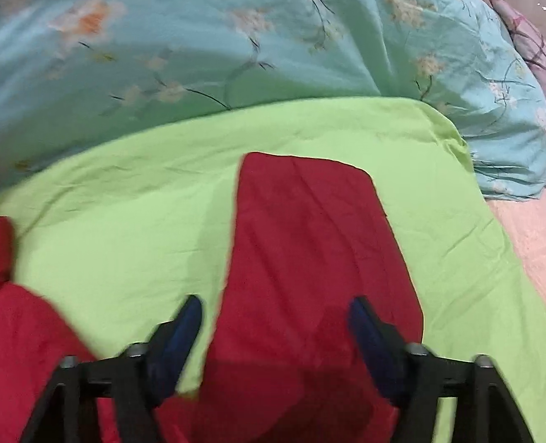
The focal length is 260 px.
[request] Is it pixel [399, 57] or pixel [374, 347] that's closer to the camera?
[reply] Pixel [374, 347].
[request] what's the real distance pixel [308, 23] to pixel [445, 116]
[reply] Roughly 24.0cm.
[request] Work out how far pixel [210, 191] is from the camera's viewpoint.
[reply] Roughly 21.2cm.
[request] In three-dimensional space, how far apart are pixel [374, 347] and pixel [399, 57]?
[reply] Roughly 35.7cm.
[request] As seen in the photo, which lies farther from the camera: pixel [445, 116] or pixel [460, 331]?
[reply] Pixel [445, 116].
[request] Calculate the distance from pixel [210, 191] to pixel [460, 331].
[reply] Roughly 23.7cm.
